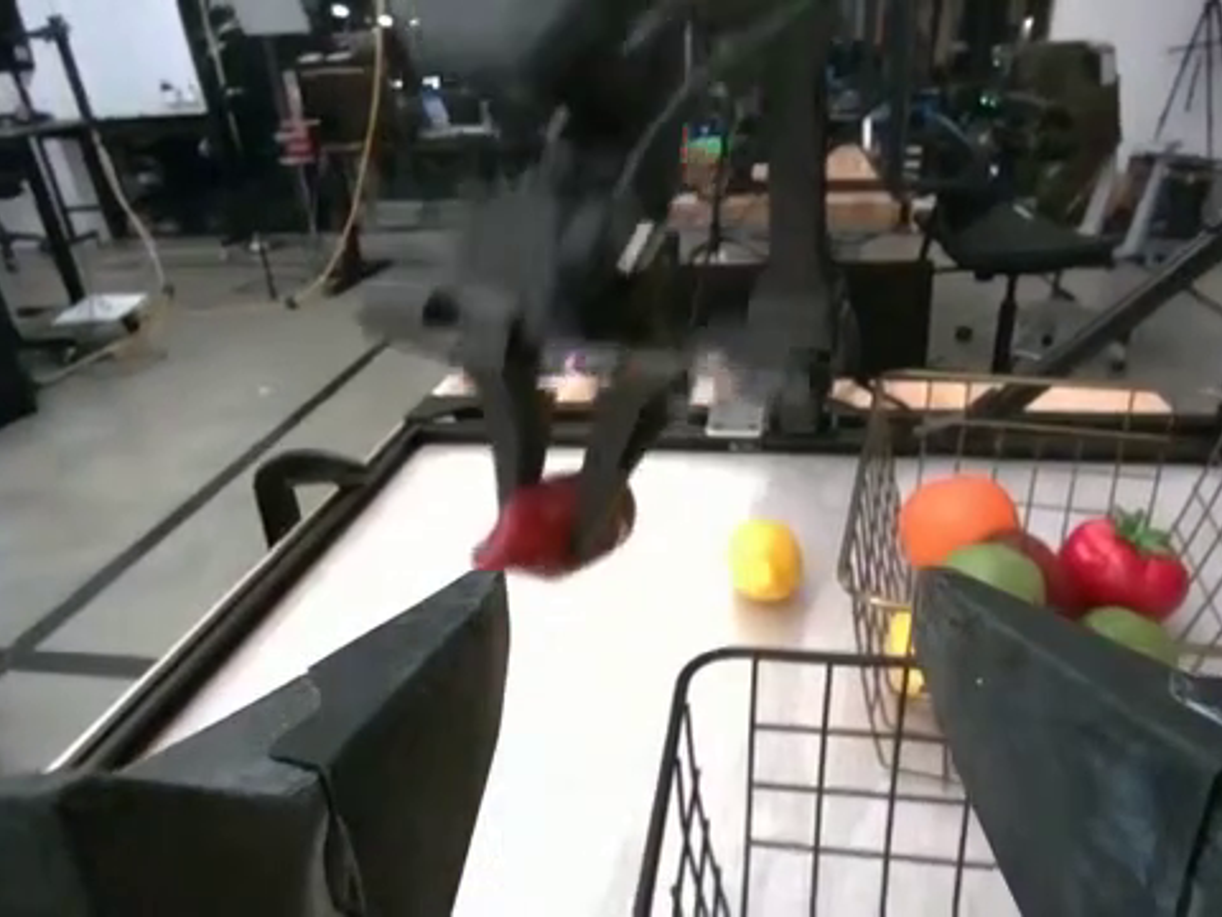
Determine the distance from the red tomato at x=1126, y=571 to the yellow fruit at x=765, y=551. (in cm) Just the number.
21.0
Please work out how wide the yellow fruit at x=765, y=551 is. (in cm) Just the number.
4.7
If I'm looking through this camera, how far away is the yellow fruit at x=765, y=551, in cm? Just the number.
54.1
What's the camera's distance to the red tomato at x=1126, y=571, in cm? Just the number.
47.1
